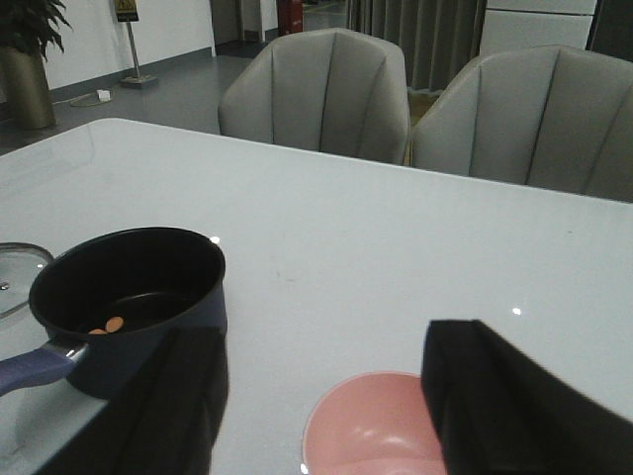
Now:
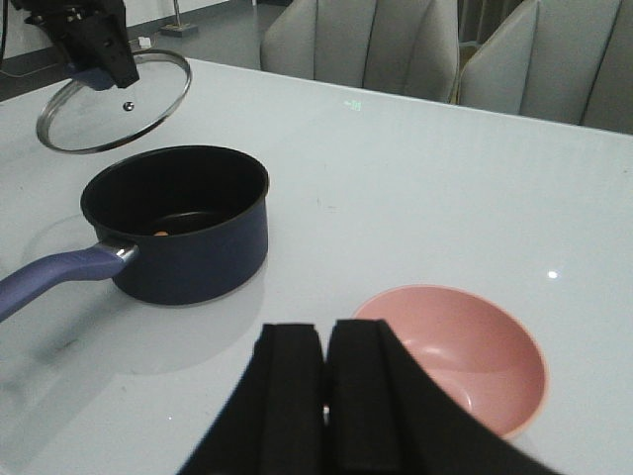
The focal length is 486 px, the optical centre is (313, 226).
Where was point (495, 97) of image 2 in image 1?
[445, 155]
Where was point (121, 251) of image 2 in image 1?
[70, 352]
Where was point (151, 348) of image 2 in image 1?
hidden
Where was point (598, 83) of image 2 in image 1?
[540, 141]
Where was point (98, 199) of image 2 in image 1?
[45, 294]
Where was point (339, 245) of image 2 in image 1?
[300, 322]
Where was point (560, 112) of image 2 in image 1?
[507, 168]
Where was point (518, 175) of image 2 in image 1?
[470, 239]
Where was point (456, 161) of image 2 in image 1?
[411, 226]
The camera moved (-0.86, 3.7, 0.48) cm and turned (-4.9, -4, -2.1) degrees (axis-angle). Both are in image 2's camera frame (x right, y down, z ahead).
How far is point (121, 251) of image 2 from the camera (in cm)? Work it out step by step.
Same point in image 1: (70, 352)
Lens distortion: small
With the camera's turn undone = (70, 352) rotated by (4.9, 4, 2.1) degrees = (111, 297)
Shift in y = 297 - 251 = 46 px
Pixels from centre = 297 - 226 = 71 px
Depth = (focal length * move down - pixels from centre * move ahead) / shift = (486 * 3.7 - 71 * 0.48) / 46 = (1798.2 - 34.08) / 46 = 1764.12 / 46 = 38.4 cm
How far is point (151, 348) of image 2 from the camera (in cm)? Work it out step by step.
Same point in image 1: hidden, so can't triangulate
Depth by eye ~ 40.8 cm
